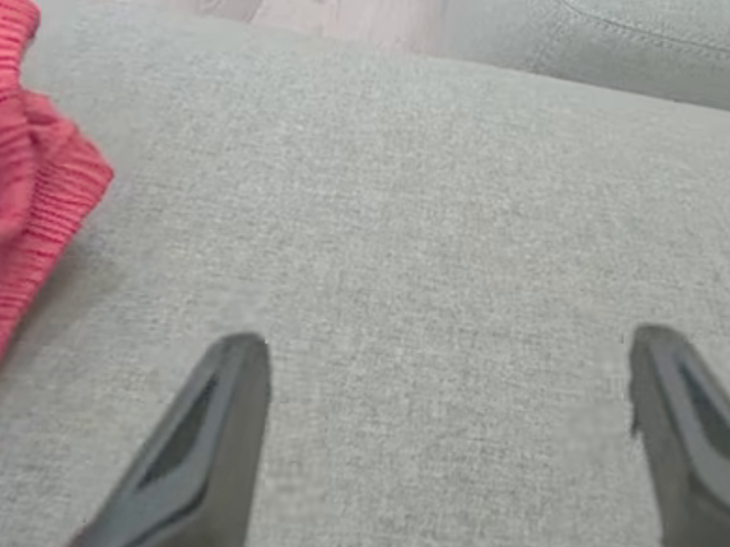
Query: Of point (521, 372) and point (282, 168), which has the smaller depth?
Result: point (521, 372)
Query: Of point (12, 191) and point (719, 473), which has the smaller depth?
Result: point (719, 473)
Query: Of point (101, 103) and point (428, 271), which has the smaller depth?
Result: point (428, 271)
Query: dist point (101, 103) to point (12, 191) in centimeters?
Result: approximately 11.0 cm
